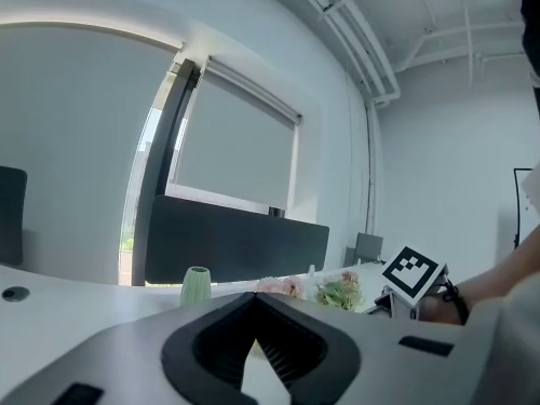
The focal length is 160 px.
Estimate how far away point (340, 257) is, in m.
1.12
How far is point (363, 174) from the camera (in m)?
1.39
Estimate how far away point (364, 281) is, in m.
0.70
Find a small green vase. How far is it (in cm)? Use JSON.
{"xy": [196, 287], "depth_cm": 25.0}
